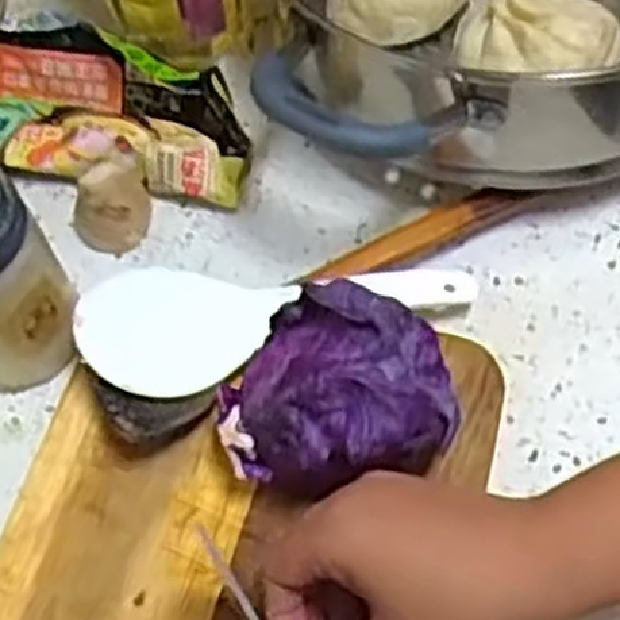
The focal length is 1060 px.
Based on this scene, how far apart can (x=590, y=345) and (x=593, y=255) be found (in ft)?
0.176

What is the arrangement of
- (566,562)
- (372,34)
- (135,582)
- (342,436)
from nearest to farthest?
1. (566,562)
2. (342,436)
3. (135,582)
4. (372,34)

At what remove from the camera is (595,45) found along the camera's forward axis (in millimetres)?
524

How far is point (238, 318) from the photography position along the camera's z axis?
1.640 ft

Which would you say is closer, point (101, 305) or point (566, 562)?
point (566, 562)

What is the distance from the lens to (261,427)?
43.9 cm

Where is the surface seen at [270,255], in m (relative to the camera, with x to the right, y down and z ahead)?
(-0.021, -0.029, 0.566)

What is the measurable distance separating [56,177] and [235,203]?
0.330 ft

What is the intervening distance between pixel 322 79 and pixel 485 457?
0.229 metres

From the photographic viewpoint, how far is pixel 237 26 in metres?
0.634

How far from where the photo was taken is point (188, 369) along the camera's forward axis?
478 millimetres

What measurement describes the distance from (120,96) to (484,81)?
0.750 feet

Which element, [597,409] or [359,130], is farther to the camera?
[597,409]

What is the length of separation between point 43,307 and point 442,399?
7.55 inches

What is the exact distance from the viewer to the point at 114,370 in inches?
18.66

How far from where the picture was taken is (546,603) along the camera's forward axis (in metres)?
0.354

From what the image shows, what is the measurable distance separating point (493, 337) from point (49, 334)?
21.6 centimetres

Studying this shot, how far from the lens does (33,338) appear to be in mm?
501

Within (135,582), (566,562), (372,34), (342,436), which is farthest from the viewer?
(372,34)

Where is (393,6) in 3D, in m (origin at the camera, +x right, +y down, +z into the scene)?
(0.047, -0.170, 0.586)

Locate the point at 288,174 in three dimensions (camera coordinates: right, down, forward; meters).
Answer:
(-0.012, -0.075, 0.589)

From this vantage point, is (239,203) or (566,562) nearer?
(566,562)

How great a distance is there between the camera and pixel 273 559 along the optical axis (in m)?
0.409
